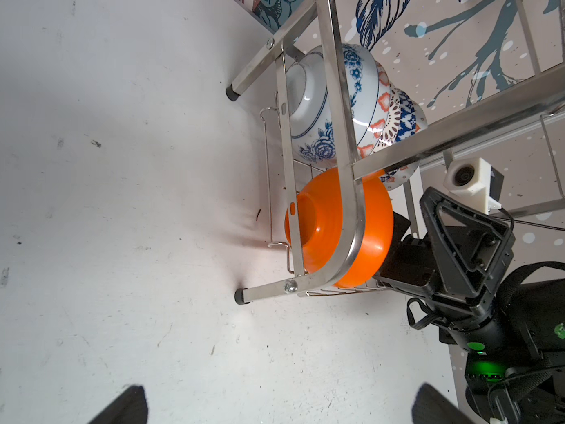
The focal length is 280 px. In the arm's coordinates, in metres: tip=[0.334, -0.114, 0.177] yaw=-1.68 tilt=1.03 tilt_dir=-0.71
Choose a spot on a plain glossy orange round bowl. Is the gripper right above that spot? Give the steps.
Plain glossy orange round bowl: pixel (319, 200)
Going straight down, the gripper lands at: (123, 367)
Gap right in the picture ~ 0.108 m
Gap up in the picture ~ 0.127 m
Picture right, in the arm's axes = (cos(yaw), sin(yaw)) = (cos(-1.68), sin(-1.68)) = (-0.109, -0.994)
Picture up, in the arm's axes = (-sin(yaw), cos(yaw)) = (0.994, -0.109)
Move = gap right * picture right + gap up * picture up = 0.108 * (-0.109, -0.994) + 0.127 * (0.994, -0.109) = (0.114, -0.121) m
New position = tip + move = (0.334, -0.114) + (0.114, -0.121) = (0.448, -0.235) m
Length of the move = sqrt(0.114**2 + (-0.121)**2) = 0.166 m
Lined up (within 0.02 m)? 0.166 >= 0.02, so no
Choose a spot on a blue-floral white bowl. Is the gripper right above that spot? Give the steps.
Blue-floral white bowl: pixel (368, 80)
Going straight down, the gripper lands at: (123, 367)
Gap right in the picture ~ 0.122 m
Gap up in the picture ~ 0.225 m
Picture right, in the arm's axes = (cos(yaw), sin(yaw)) = (cos(-1.68), sin(-1.68)) = (-0.109, -0.994)
Picture up, in the arm's axes = (-sin(yaw), cos(yaw)) = (0.994, -0.109)
Move = gap right * picture right + gap up * picture up = 0.122 * (-0.109, -0.994) + 0.225 * (0.994, -0.109) = (0.210, -0.146) m
New position = tip + move = (0.334, -0.114) + (0.210, -0.146) = (0.544, -0.260) m
Length of the move = sqrt(0.210**2 + (-0.146)**2) = 0.256 m
Lined up (within 0.02 m)? 0.256 >= 0.02, so no
